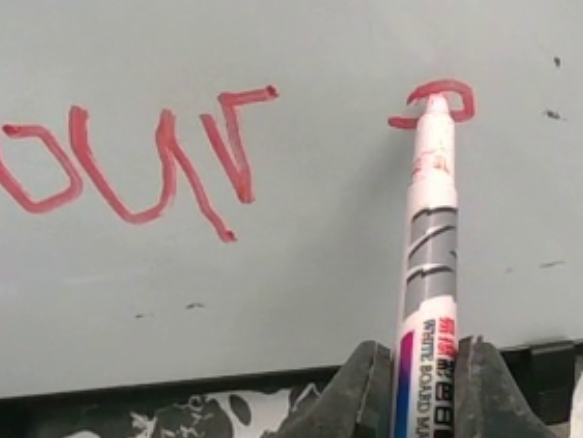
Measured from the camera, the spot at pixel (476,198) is 212 mm away.
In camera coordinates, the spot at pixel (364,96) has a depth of 196 mm.
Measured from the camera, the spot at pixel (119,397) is 261 mm away.
